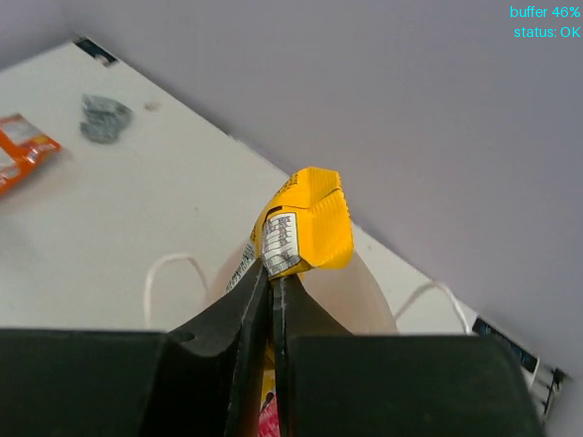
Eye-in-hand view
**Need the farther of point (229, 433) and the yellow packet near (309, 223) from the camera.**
the yellow packet near (309, 223)

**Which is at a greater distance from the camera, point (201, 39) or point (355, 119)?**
point (201, 39)

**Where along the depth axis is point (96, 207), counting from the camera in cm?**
roughly 63.2 cm

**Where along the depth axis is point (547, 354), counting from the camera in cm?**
roughly 61.6 cm

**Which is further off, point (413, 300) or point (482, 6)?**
point (413, 300)

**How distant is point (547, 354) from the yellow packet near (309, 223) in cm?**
roughly 66.9 cm

